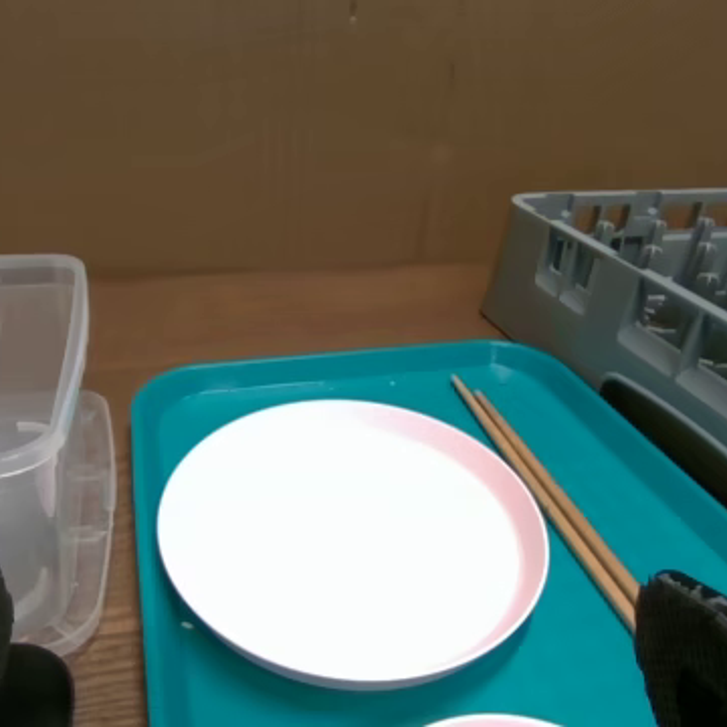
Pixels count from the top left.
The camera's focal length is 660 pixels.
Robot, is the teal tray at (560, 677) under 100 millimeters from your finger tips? nope
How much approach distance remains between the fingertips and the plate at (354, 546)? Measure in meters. approximately 0.181 meters
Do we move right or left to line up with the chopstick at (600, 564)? right
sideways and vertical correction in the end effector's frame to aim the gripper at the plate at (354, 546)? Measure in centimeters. 1.4 centimeters to the right, 15.0 centimeters down
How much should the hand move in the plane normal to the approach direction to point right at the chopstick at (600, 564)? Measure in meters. 0.136 meters to the right, 0.158 meters down
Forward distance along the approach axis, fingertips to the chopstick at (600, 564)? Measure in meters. approximately 0.176 meters
